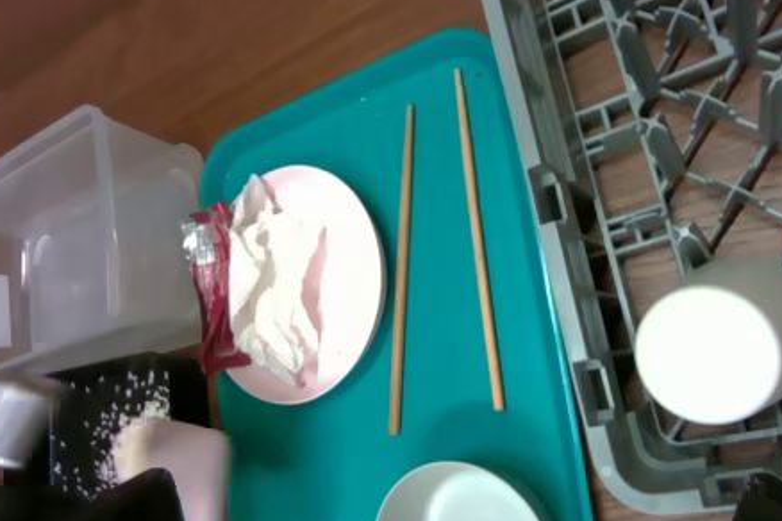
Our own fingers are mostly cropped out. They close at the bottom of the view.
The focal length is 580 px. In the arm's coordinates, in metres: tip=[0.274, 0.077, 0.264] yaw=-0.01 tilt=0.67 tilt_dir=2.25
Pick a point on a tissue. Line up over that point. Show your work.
Tissue: pixel (275, 264)
Where the gripper would land: (664, 383)
Gap right in the picture ≈ -0.287 m
Gap up in the picture ≈ 0.079 m
Picture right, in the arm's axes = (cos(yaw), sin(yaw)) = (cos(-0.01), sin(-0.01)) = (1.000, -0.010)
Picture up, in the arm's axes = (-sin(yaw), cos(yaw)) = (0.010, 1.000)
Move = gap right × picture right + gap up × picture up = -0.287 × (1.000, -0.010) + 0.079 × (0.010, 1.000) = (-0.286, 0.082) m
New position = tip + move = (0.274, 0.077) + (-0.286, 0.082) = (-0.012, 0.159) m
Length of the move = √((-0.286)² + 0.082²) = 0.298 m
Lined up to begin with (within 0.02 m)? 0.298 ≥ 0.02, so no
